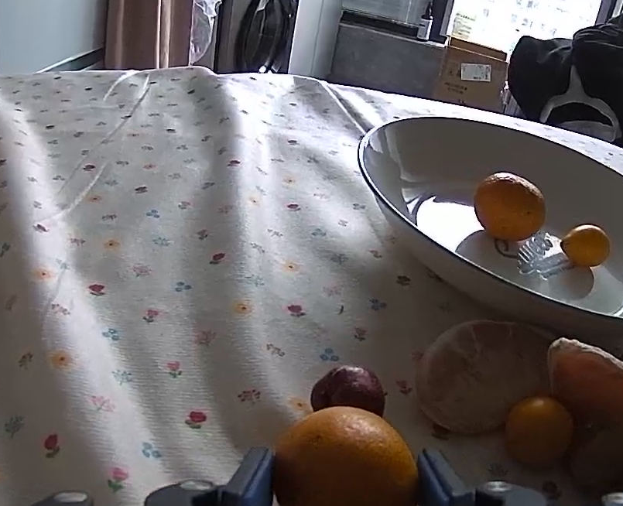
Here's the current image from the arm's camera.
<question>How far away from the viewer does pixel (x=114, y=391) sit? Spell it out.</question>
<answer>eighteen centimetres</answer>
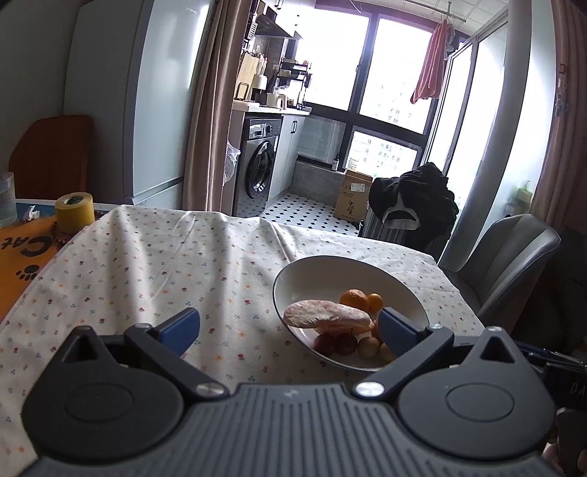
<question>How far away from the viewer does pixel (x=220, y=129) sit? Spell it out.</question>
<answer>one hundred eighteen centimetres</answer>
